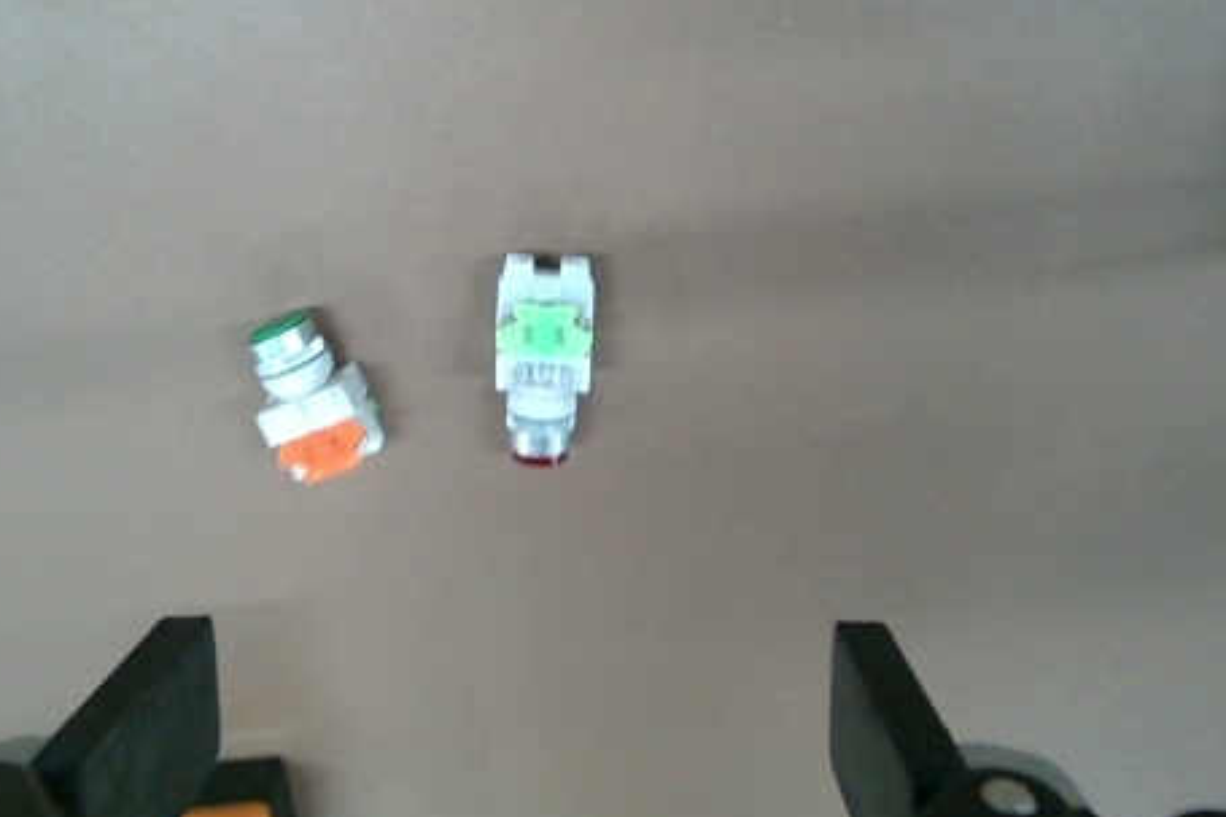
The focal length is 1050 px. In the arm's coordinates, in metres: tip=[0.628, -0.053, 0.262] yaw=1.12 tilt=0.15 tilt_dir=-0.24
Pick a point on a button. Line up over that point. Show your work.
Button: at (545, 346)
Where the gripper would land: (542, 304)
Offset right in the image ≈ 0.001 m
Offset up in the image ≈ -0.016 m
Image right, in the arm's axes = (cos(yaw), sin(yaw)) = (cos(1.12), sin(1.12)) = (0.436, 0.900)
Image up, in the arm's axes = (-sin(yaw), cos(yaw)) = (-0.900, 0.436)
Move = offset right · image right + offset up · image up = 0.001 · (0.436, 0.900) + (-0.016) · (-0.900, 0.436) = (0.015, -0.006) m
Target = tip + move = (0.628, -0.053) + (0.015, -0.006) = (0.643, -0.059) m
Length of the move = √(0.015² + (-0.006)²) = 0.016 m
Lined up before the move (within 0.02 m)? 0.016 < 0.02, so yes
